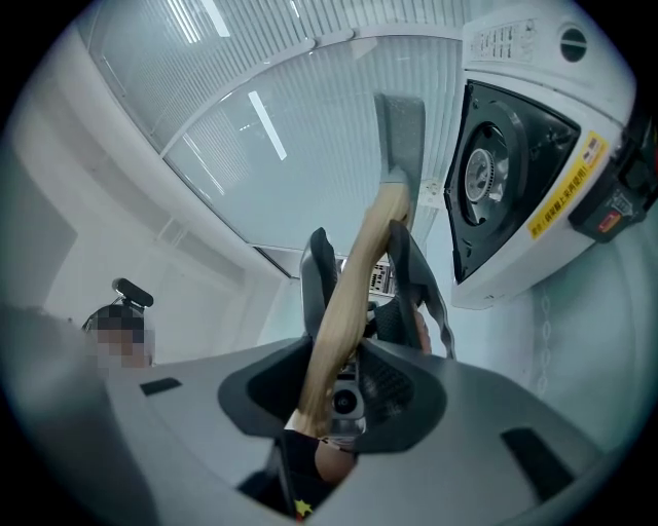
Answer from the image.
From where the camera stands, is point (437, 256) or point (295, 299) closer? Answer in a sentence.
=> Looking at point (437, 256) and point (295, 299), what sits nearer the lens is point (437, 256).
Which is farther from the spot the photo was taken from, point (187, 279) or point (329, 204)? Answer in a sentence.
=> Of point (187, 279) and point (329, 204), the one with the larger depth is point (187, 279).
Report the depth difference of point (228, 339) with respect to point (305, 174). In centimetres, please. A rough figure will do. Answer in a sentence.
=> The offset in depth of point (228, 339) relative to point (305, 174) is 174 centimetres.
How much distance separates the camera from point (371, 193)? In centimetres, please. A rough figure will do. Tell me briefly.
=> Point (371, 193) appears at a camera distance of 63 centimetres.
